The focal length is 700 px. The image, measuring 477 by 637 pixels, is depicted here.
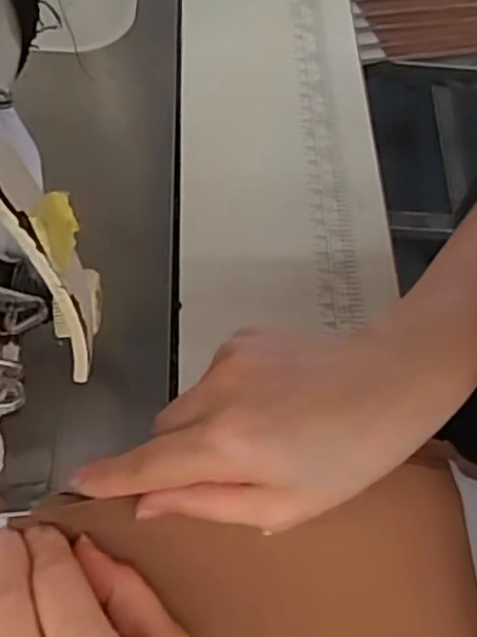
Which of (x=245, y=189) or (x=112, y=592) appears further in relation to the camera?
(x=245, y=189)

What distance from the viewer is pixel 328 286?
355mm

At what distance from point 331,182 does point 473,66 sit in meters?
0.481

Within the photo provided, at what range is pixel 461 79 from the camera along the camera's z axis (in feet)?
2.552

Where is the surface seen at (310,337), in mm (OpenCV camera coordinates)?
(29, 7, 279)

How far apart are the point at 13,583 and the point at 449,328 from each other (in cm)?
19.1

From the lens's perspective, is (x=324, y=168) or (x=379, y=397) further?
(x=324, y=168)

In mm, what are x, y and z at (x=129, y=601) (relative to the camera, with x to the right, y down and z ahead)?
(-39, 102, 271)

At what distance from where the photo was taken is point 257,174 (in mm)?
387

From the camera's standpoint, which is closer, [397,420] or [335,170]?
[397,420]

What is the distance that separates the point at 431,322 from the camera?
11.61 inches

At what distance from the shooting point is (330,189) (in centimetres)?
38.1

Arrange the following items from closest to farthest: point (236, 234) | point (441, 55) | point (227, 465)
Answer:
point (227, 465)
point (236, 234)
point (441, 55)

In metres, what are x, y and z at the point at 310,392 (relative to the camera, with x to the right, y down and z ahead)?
(0.027, 0.027, 0.260)

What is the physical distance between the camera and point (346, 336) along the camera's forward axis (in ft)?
0.921

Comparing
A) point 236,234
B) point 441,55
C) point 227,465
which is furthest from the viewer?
point 441,55

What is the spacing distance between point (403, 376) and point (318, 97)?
0.205 metres

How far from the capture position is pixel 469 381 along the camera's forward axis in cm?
28.8

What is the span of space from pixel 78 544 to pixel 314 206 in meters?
0.202

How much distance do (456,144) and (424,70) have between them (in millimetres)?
301

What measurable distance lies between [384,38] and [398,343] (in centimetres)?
58.8

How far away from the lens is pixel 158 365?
34.0 cm

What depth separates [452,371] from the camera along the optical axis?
0.285 metres
